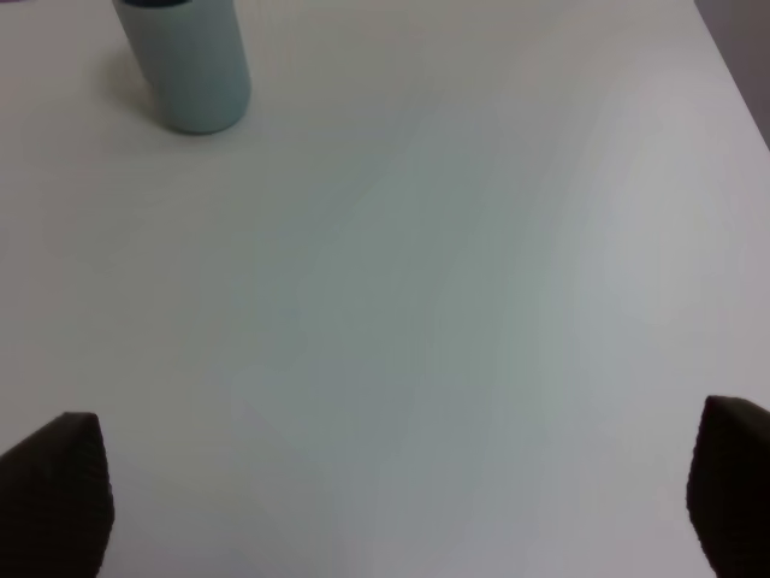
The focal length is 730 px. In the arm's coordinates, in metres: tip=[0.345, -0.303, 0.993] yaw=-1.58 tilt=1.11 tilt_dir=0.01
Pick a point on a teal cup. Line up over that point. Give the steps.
Teal cup: at (185, 63)
Spot straight below the gripper: below the picture
Gap right in the picture ≈ -0.113 m
Gap up in the picture ≈ 0.327 m
Picture right, in the arm's axes = (cos(yaw), sin(yaw)) = (cos(-1.58), sin(-1.58)) = (-0.009, -1.000)
Picture up, in the arm's axes = (-sin(yaw), cos(yaw)) = (1.000, -0.009)
Move = gap right × picture right + gap up × picture up = -0.113 × (-0.009, -1.000) + 0.327 × (1.000, -0.009) = (0.328, 0.110) m
New position = tip + move = (0.345, -0.303) + (0.328, 0.110) = (0.673, -0.193) m
Length of the move = √(0.328² + 0.110²) = 0.346 m
Lined up already (within 0.02 m)? 0.346 ≥ 0.02, so no
